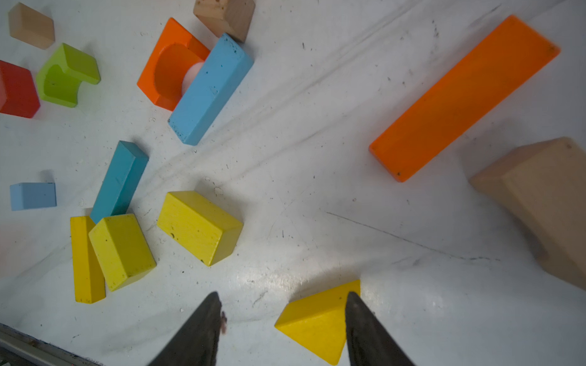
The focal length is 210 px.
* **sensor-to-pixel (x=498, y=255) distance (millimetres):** 126
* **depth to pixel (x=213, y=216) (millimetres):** 161
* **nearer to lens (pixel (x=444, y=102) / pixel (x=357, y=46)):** pixel (x=444, y=102)
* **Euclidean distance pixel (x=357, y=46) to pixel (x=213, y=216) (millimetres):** 155
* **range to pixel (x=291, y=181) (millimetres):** 163
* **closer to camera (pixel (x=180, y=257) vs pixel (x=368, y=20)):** pixel (x=368, y=20)
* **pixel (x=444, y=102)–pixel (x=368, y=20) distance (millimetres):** 73
